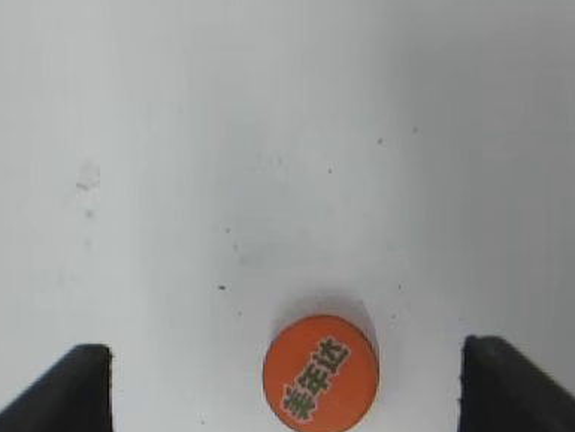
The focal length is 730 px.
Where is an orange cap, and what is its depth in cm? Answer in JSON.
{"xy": [323, 362], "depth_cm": 17.2}
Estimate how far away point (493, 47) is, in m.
0.18
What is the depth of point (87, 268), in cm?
20.1
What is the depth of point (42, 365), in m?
0.20
